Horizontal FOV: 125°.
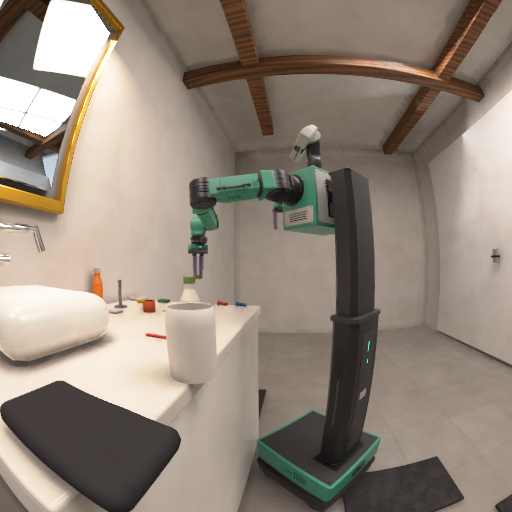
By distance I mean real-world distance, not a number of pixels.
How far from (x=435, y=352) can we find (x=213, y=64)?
12.707 feet

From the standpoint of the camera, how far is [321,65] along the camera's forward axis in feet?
4.976

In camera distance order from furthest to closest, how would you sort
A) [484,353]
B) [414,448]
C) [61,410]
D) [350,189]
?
1. [484,353]
2. [414,448]
3. [350,189]
4. [61,410]

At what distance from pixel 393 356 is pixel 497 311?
4.221 feet

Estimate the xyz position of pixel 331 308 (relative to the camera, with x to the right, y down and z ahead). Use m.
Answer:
(1.144, 0.796, 3.373)

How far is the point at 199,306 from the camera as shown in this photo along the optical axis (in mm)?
437

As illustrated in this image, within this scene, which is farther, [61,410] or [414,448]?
[414,448]

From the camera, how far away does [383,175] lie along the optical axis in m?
3.301

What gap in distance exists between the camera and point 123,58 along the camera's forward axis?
3.009 feet

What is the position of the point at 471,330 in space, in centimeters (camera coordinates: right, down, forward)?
(250.4, 86.6, 180.9)

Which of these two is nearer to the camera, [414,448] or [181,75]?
[414,448]

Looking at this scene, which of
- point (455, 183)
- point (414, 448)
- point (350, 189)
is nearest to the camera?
point (350, 189)

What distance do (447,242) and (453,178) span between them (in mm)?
865

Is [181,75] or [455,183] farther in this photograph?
[455,183]

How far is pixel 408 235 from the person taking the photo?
3.201 meters

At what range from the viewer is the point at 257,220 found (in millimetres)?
3617

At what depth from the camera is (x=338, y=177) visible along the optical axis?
703mm

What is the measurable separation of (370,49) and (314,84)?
2.513 feet

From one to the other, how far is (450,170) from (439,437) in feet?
9.758

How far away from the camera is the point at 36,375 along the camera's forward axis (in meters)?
0.249

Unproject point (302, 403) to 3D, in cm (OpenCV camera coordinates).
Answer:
(34.8, 110.3, 149.3)

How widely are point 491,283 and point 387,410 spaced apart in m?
1.755

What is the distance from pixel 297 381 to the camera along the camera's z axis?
1865 mm
